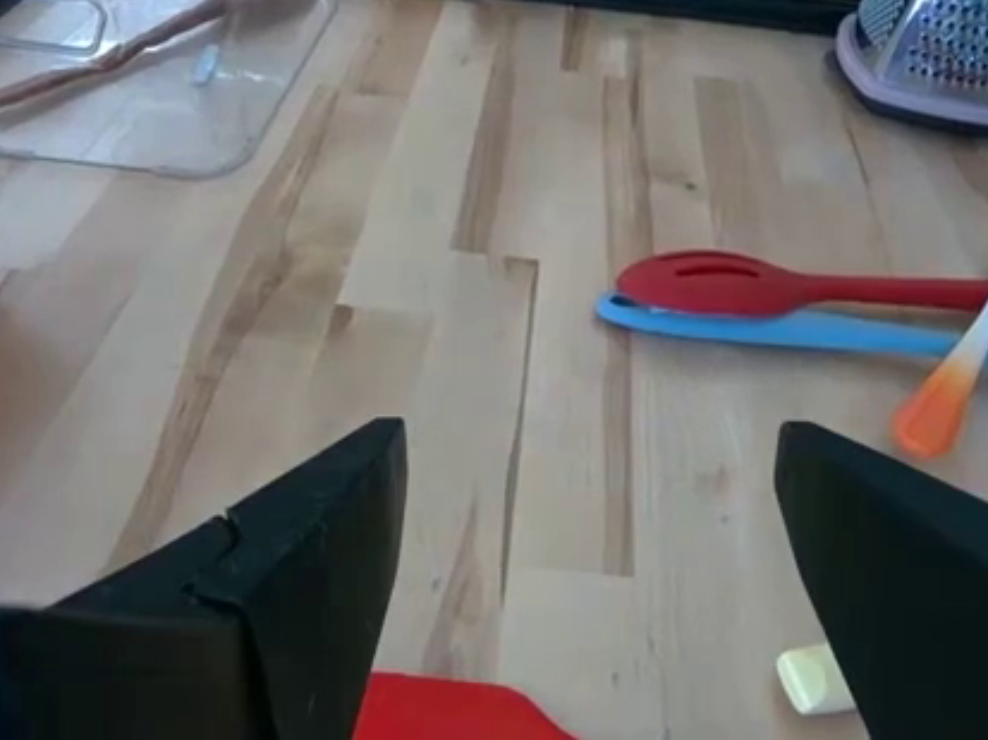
Suppose the right side of the image were blacked out. Would the red slotted spoon at x=879, y=290 be hidden? yes
Which of the gripper's sides, right or left, faces the red slotted spoon at x=879, y=290 from the wrist camera's view? right
